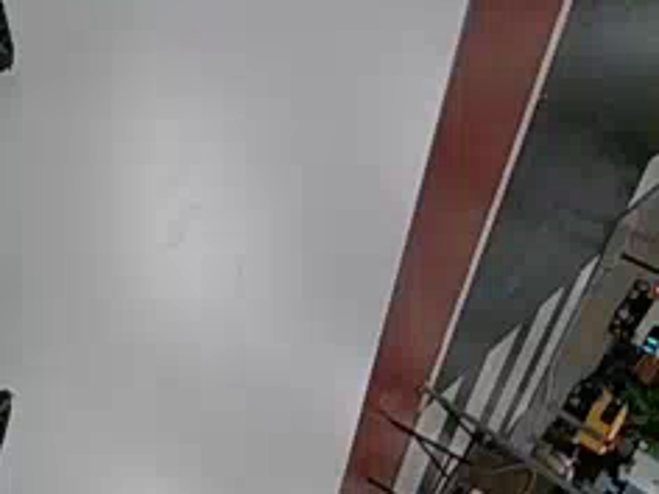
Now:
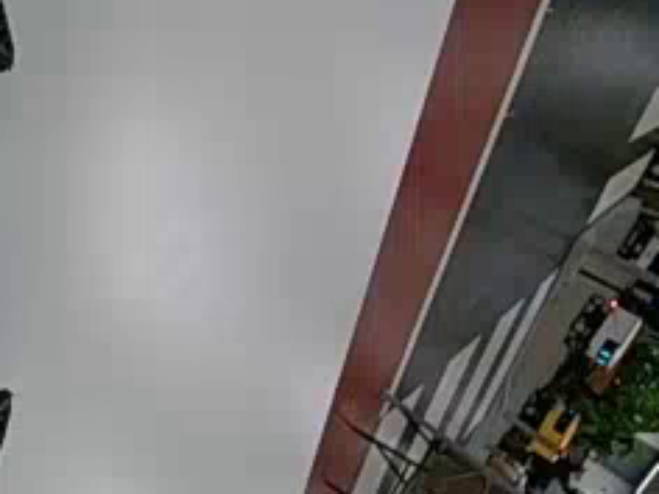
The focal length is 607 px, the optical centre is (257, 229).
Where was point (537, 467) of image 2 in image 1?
[584, 459]
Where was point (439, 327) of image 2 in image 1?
[476, 317]
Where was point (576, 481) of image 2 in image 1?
[626, 473]
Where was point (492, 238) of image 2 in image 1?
[529, 224]
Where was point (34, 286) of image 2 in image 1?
[39, 252]
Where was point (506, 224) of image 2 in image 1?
[543, 210]
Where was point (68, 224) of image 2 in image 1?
[71, 184]
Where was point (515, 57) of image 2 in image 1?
[546, 35]
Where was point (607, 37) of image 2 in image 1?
[643, 11]
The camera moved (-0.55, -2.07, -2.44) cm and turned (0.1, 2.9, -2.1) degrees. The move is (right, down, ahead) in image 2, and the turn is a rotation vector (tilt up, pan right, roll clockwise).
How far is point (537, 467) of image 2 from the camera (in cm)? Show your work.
Match in image 1: (584, 459)
Lens distortion: small
Corrected for the turn = (584, 459) rotated by (-0.1, -2.9, 2.1) degrees = (537, 465)
Parallax in y = 465 − 467 = -2 px, too small to triangulate
Estimated depth ≈ 845.9 cm
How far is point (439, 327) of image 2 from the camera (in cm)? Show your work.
Match in image 1: (476, 317)
Lens distortion: small
Corrected for the turn = (476, 317) rotated by (-0.1, -2.9, 2.1) degrees = (439, 324)
Parallax in y = 324 − 327 = -3 px, too small to triangulate
Estimated depth ≈ 397.2 cm
